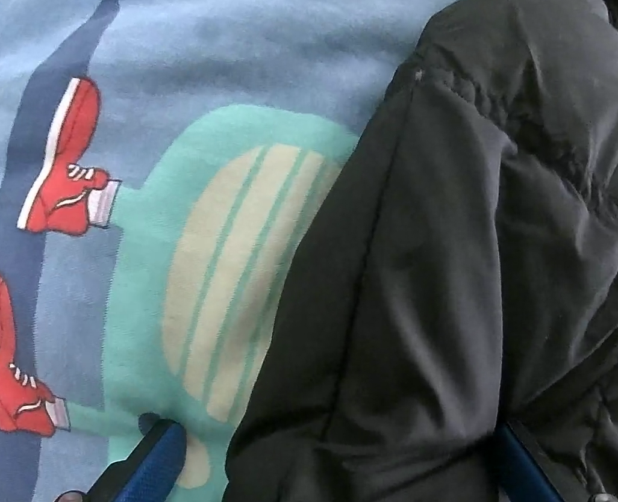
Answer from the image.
Tell me how far into the scene the surface at (235, 357) sits, measured from the camera. Tell me briefly.
Approximately 111 millimetres.
The surface at (402, 419) closer than 200 millimetres to the lens? True or false?
True.
So how far away from us is the surface at (271, 65) in this picture? Answer in a sentence.
That's 111 millimetres.
So is the surface at (168, 95) further from the camera than 70 millimetres, would you say? True or false?
True.
depth from camera for the surface at (108, 52)
Tell me briefly.
Roughly 93 millimetres.
Estimate the camera's range to the surface at (411, 158). Answer in a sentence.
It's roughly 91 millimetres from the lens.
How distant is the surface at (271, 65) from the surface at (402, 419)? Tell me briefly.
Straight line: 111 millimetres.
